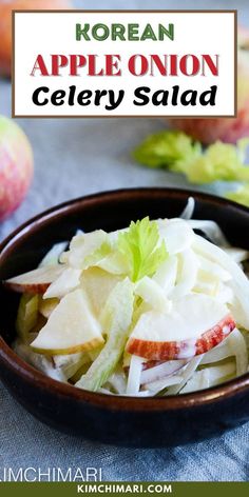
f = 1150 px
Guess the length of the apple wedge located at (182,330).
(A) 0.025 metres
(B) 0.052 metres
B
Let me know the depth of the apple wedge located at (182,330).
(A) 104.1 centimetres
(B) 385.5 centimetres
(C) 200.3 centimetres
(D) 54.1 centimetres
D
